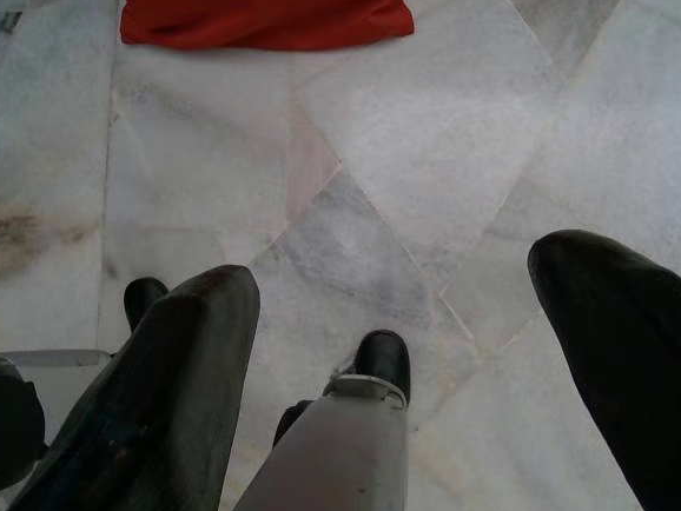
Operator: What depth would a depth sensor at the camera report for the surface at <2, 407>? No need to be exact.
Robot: Approx. 31 cm.
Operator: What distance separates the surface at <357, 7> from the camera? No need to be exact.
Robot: Approx. 56 cm.
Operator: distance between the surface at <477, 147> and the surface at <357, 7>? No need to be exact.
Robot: Approx. 23 cm.
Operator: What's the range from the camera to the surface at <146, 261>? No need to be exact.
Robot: Approx. 68 cm.
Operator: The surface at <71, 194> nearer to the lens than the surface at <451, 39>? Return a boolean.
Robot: False
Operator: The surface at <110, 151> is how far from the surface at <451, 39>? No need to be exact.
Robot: Approx. 50 cm.
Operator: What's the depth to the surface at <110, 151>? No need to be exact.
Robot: Approx. 68 cm.
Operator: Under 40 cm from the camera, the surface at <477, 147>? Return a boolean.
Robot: False
